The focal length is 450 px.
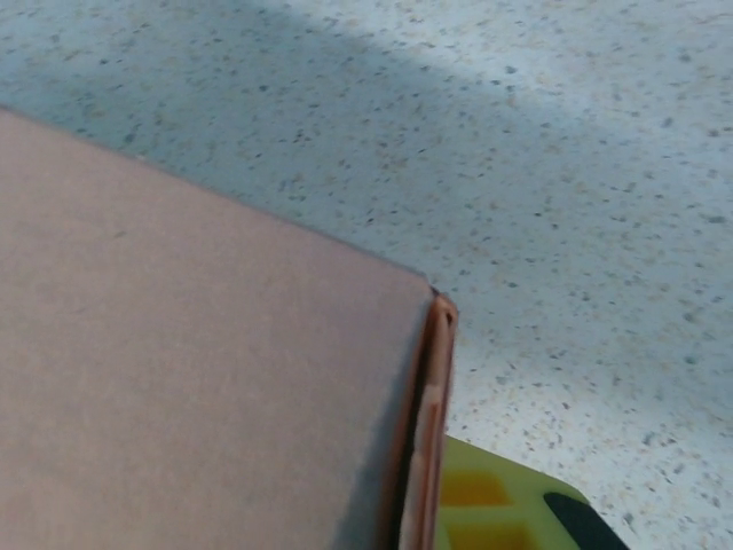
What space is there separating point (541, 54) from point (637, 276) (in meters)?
0.11

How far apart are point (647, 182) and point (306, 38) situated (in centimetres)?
16.3

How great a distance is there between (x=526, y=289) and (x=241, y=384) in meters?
0.14

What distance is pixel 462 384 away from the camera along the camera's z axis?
0.595 feet

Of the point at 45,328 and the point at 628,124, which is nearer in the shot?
the point at 45,328

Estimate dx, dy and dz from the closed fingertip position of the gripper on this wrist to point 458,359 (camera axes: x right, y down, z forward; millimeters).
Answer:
(35, -2, 90)

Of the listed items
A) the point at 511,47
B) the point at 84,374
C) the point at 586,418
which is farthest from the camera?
the point at 511,47

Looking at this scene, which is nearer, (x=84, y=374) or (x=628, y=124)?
(x=84, y=374)

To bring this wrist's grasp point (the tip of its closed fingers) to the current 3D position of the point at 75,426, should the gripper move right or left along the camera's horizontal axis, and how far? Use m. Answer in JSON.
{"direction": "left", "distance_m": 0.044}

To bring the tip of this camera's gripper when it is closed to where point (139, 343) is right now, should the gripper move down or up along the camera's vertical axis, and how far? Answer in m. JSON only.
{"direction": "up", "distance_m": 0.024}

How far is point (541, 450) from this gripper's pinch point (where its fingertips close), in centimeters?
11.4

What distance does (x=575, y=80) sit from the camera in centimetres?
19.7

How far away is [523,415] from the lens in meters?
0.18

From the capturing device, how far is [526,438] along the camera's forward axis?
17.8cm

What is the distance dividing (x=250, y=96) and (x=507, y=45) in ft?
0.39

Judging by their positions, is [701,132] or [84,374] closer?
[84,374]

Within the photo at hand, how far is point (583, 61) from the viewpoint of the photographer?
0.651 feet

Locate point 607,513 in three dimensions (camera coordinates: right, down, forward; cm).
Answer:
(9.4, 9.2, 17.4)

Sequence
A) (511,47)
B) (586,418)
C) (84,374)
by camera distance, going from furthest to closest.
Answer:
1. (511,47)
2. (586,418)
3. (84,374)

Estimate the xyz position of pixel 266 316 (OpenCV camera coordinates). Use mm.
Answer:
(-18, 7, 79)

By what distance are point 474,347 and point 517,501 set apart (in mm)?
122

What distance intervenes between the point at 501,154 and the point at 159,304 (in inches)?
6.29

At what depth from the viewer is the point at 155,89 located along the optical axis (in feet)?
0.65

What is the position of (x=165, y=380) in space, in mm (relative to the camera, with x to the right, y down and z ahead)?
(-32, 16, 70)

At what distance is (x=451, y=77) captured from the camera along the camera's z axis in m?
0.20

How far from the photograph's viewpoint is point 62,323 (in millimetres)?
73

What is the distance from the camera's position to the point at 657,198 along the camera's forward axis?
0.19 metres
